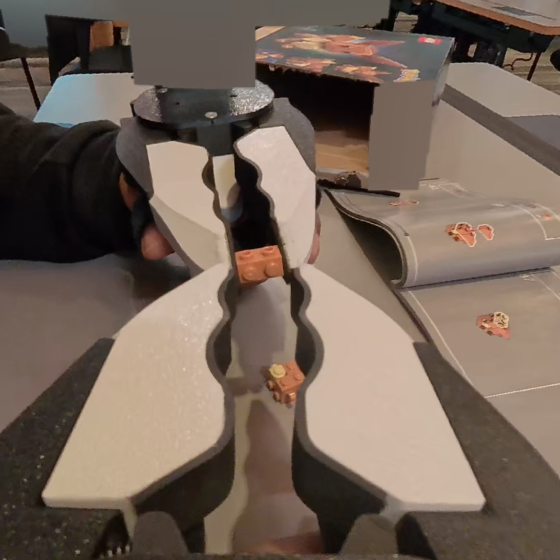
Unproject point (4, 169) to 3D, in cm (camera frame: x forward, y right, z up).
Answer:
(29.1, -19.3, 7.6)

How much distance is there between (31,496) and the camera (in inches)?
2.35

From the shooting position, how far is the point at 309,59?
48.6cm

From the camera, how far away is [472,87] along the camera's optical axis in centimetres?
70.3

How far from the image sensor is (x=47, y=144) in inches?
11.79

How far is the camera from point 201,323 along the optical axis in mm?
98

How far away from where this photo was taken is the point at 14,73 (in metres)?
3.207

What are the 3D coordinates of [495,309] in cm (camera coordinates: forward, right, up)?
(28.7, 14.4, -2.1)

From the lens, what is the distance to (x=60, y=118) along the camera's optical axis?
531 mm

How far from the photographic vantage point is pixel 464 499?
2.50 inches

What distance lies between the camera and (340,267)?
0.323m
